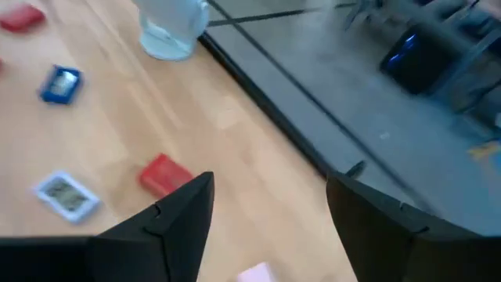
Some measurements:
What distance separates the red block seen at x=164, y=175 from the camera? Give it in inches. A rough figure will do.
Estimated at 13 inches.
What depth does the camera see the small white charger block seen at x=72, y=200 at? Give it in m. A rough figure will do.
It's about 0.29 meters away.
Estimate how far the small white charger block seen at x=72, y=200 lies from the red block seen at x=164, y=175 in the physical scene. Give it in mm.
It comes to 104 millimeters.
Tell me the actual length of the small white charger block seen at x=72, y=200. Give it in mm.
Roughly 65 millimeters.
